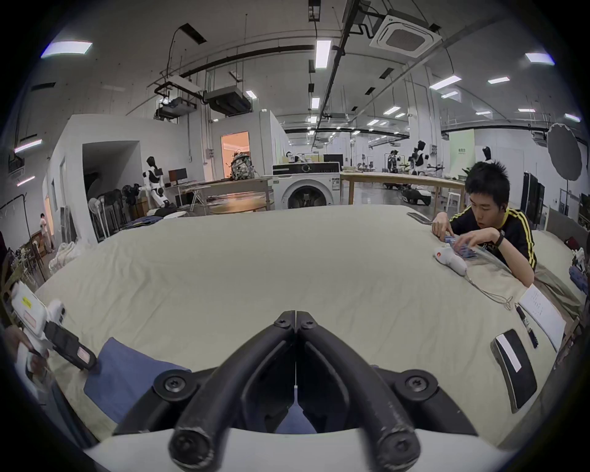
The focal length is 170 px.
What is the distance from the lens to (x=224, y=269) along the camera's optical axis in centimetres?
44.4

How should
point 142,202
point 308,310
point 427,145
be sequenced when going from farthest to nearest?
point 427,145 > point 142,202 > point 308,310

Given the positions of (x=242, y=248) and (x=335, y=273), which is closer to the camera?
(x=335, y=273)

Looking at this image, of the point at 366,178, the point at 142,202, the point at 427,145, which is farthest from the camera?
the point at 427,145

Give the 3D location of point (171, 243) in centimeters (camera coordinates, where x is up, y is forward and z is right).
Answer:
(-3.3, 62.2, -52.4)

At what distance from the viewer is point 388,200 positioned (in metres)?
4.34

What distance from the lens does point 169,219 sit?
1044 mm

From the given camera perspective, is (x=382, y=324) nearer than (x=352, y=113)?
Yes

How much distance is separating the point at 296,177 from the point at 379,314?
1.34 m

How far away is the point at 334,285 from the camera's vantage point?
36.8cm

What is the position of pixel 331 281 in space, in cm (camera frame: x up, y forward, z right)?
(-10.2, 38.2, 8.3)

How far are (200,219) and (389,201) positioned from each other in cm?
460.3

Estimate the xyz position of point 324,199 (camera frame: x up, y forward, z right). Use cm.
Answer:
(32.9, 153.5, 26.4)

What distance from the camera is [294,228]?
715 mm

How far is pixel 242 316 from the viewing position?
0.29m

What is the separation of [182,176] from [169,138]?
149.7cm

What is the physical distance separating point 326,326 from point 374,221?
2.003 feet

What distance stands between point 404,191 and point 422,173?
0.67m

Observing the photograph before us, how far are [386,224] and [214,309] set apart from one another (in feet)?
2.35

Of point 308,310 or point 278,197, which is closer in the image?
point 308,310

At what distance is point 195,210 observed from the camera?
4260mm

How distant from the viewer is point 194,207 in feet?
14.17

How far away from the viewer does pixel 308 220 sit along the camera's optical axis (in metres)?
0.81
